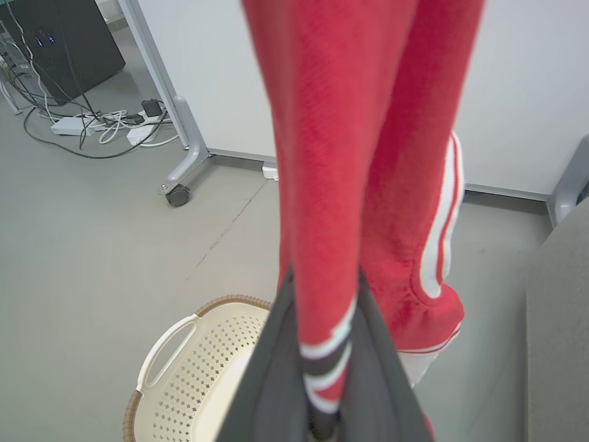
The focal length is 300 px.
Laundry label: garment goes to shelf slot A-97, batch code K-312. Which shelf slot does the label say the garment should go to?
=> The label says the garment should go to shelf slot A-97.
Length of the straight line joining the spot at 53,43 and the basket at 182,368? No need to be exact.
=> approx. 176 centimeters
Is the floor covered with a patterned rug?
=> No, the floor is plain grey with no rug on it.
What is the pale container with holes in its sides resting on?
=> The grey floor
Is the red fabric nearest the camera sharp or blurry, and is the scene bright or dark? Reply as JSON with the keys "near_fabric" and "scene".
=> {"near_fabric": "blurry", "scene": "bright"}
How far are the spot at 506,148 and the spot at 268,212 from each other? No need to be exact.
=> approx. 58 centimeters
